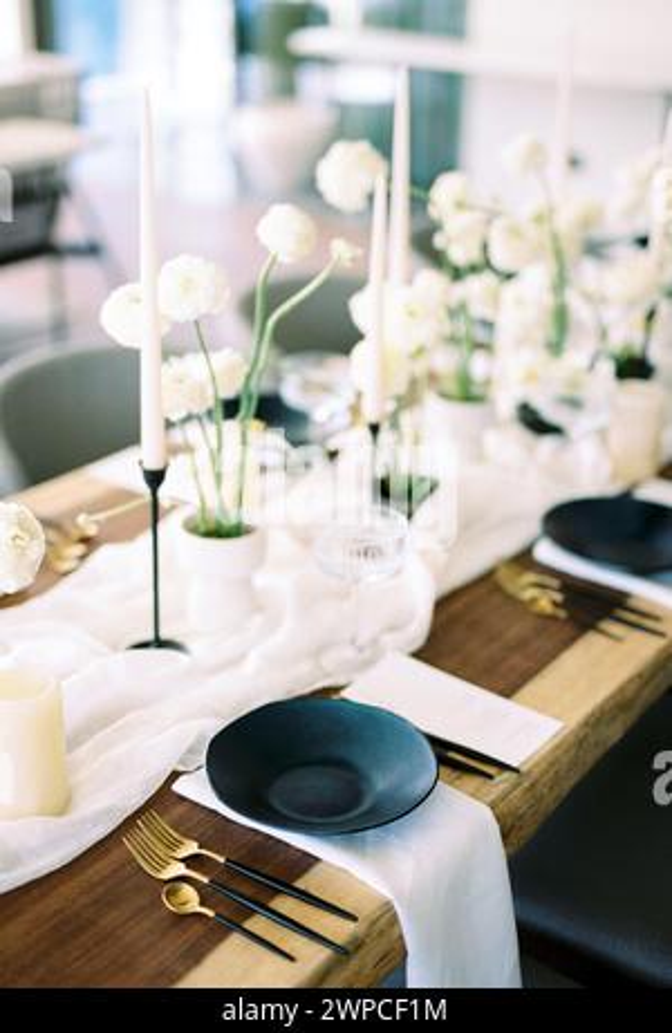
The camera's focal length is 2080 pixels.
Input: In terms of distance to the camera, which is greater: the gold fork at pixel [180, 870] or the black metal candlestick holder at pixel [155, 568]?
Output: the black metal candlestick holder
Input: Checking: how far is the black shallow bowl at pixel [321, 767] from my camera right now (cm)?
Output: 163.1 centimeters
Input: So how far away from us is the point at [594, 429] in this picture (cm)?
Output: 230.2 centimeters
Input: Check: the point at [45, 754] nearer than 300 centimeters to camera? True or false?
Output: true
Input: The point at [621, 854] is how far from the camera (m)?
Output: 1.875 meters
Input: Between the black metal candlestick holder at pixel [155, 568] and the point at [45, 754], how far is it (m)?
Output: 0.256 meters
